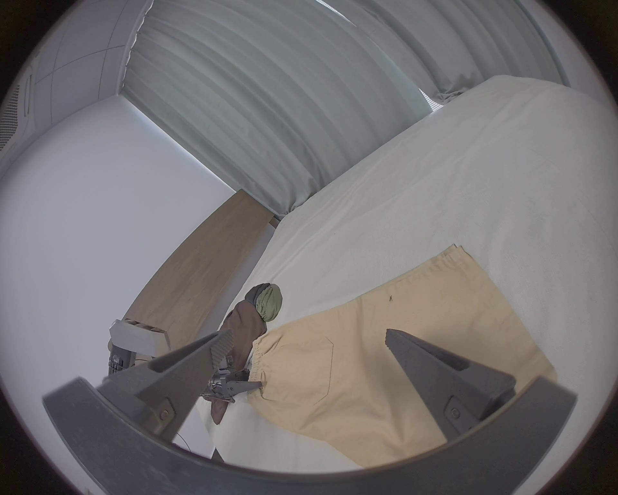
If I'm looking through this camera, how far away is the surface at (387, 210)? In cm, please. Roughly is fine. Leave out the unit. 43
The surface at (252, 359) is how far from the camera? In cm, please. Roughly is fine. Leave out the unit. 39
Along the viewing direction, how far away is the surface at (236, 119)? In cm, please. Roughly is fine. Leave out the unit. 98
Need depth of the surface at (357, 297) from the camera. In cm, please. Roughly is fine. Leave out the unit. 31
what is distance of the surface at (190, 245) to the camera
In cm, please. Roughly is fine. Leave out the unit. 94
